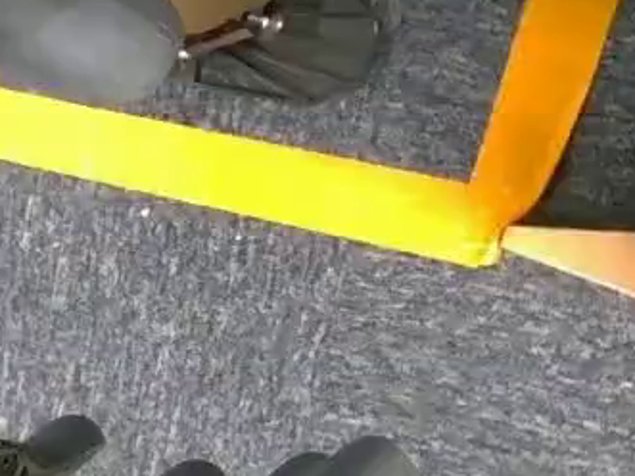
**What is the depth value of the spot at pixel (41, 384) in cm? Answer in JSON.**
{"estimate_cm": 78}

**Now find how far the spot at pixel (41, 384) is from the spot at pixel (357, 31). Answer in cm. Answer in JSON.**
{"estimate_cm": 44}

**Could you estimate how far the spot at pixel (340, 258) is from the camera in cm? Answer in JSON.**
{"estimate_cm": 74}

